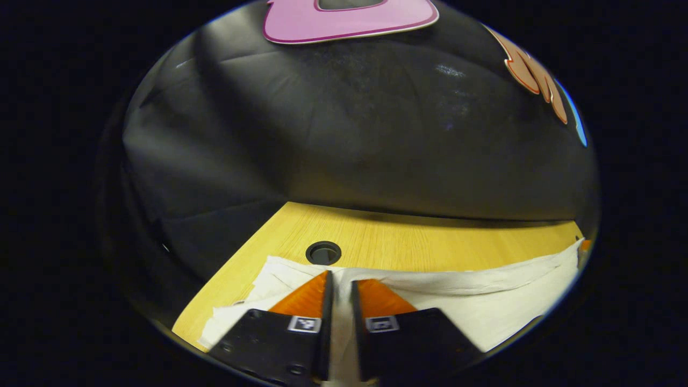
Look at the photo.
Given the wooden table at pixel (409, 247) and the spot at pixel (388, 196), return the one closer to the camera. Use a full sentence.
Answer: Of the wooden table at pixel (409, 247) and the spot at pixel (388, 196), the shallower in depth is the wooden table at pixel (409, 247).
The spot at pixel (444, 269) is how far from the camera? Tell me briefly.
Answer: The depth of the spot at pixel (444, 269) is 192 millimeters.
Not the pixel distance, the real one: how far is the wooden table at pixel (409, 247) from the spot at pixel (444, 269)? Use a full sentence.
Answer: Between the wooden table at pixel (409, 247) and the spot at pixel (444, 269), the distance is 67 millimeters.
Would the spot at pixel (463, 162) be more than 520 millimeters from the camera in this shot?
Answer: No.
